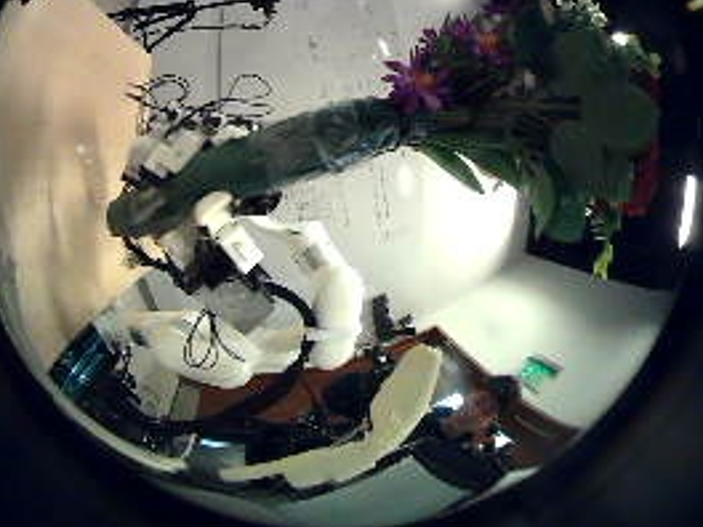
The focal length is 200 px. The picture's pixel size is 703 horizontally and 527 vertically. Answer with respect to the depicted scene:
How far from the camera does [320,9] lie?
1.743 ft

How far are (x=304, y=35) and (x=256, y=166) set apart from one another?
1335 millimetres

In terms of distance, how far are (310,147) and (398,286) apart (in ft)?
4.641

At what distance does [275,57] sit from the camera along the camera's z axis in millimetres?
651

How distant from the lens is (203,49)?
495 mm

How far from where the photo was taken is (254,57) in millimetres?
619

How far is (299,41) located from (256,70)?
1.085ft

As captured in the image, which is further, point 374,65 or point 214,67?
point 374,65

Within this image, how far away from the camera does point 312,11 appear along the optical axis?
53.2 centimetres

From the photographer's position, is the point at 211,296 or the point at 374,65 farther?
the point at 374,65

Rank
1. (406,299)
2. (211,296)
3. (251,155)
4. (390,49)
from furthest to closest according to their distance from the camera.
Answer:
(406,299) > (390,49) > (211,296) > (251,155)

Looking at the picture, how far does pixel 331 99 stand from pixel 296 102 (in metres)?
0.208

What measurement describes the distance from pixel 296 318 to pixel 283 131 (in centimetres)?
144.9

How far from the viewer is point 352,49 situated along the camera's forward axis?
72.7cm

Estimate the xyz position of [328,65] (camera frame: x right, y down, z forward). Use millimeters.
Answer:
(-115, -1092, 751)

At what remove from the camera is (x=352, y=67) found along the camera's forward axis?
79.0 centimetres

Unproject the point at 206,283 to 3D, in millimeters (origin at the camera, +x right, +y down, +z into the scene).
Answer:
(-108, 26, 142)

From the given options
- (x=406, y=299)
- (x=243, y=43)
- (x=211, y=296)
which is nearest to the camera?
(x=211, y=296)

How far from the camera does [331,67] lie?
76.3 centimetres

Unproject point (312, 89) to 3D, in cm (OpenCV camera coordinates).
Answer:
(-21.1, -93.2, 80.5)

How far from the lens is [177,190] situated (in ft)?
0.319

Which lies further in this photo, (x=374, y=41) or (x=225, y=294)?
(x=374, y=41)

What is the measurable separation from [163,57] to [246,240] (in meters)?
1.535
